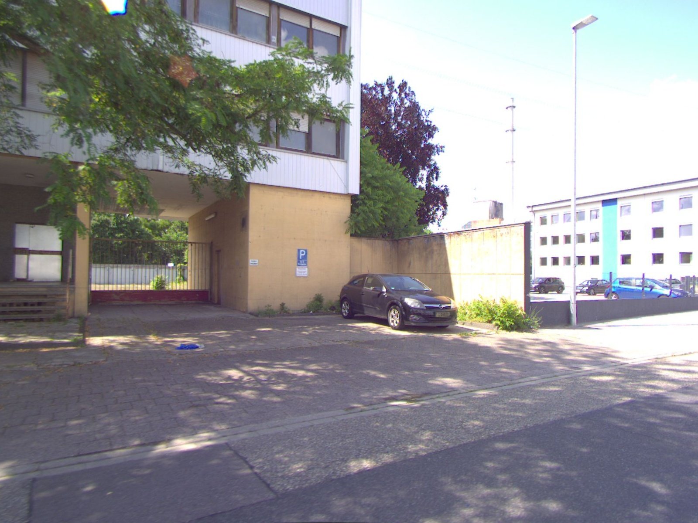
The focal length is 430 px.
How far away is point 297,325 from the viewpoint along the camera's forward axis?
37.5 ft

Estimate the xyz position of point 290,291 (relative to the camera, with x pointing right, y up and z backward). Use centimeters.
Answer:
(-205, -100, -1485)

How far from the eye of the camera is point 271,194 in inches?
571

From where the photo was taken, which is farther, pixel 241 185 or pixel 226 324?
pixel 226 324

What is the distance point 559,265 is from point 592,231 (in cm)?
655

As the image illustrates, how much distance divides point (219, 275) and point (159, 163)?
5455mm

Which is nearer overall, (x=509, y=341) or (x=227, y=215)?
(x=509, y=341)

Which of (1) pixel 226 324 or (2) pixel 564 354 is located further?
(1) pixel 226 324

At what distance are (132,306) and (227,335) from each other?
7.46m

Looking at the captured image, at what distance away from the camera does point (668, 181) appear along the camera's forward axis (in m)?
51.9

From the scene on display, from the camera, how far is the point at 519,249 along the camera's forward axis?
12104mm

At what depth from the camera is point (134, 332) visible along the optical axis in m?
9.52

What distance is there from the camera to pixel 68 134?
4075 millimetres

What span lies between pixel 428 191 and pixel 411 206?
14873 mm

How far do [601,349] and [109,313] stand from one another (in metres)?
13.2

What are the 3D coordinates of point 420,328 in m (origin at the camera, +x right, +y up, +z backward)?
(1.90, -1.72, -11.54)

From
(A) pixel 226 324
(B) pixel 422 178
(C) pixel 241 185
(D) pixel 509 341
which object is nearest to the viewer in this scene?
(C) pixel 241 185

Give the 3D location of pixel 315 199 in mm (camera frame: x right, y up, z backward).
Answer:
(-1213, 2132, -15440)

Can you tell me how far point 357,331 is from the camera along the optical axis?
10576mm

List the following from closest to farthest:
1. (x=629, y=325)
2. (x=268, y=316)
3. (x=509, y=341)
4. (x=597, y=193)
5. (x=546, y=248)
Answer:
(x=509, y=341) < (x=268, y=316) < (x=629, y=325) < (x=597, y=193) < (x=546, y=248)

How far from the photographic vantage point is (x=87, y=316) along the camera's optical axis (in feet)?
39.2

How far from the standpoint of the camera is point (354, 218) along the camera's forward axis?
16.1 metres

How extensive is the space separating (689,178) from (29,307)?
61.7 m
